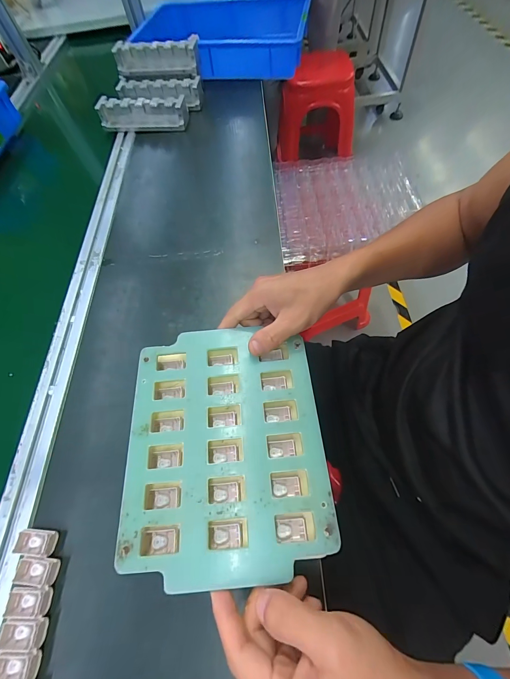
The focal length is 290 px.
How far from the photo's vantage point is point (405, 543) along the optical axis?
33.5 centimetres

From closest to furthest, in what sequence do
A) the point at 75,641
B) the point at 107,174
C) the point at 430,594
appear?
the point at 75,641, the point at 430,594, the point at 107,174

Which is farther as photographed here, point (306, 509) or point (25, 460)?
point (25, 460)

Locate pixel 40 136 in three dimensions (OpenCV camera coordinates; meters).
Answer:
(-0.652, -0.617, 0.888)

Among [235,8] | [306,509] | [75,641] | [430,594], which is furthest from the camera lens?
[235,8]

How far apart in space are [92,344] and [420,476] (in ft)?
1.47

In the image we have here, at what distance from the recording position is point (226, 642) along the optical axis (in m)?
0.19

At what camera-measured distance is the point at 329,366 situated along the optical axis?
557 mm

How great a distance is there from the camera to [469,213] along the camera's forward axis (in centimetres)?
33.7

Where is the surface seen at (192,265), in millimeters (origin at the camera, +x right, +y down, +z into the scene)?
(-100, -117, 464)

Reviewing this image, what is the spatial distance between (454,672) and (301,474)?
0.17 meters

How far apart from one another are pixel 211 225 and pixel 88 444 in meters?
0.38

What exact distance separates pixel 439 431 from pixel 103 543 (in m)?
0.36

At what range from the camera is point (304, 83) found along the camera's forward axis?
1.24 meters

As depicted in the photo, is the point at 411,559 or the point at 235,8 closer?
the point at 411,559

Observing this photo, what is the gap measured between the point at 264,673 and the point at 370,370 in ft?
1.12

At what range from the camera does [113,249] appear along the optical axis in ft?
1.61

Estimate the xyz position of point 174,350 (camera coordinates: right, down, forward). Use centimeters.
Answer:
(-8.9, 1.2, 32.3)

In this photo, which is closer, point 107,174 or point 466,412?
point 466,412

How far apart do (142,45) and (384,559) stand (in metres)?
1.08

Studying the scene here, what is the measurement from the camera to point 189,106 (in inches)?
27.16

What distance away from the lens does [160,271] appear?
46.3 cm

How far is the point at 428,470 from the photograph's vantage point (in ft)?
1.05
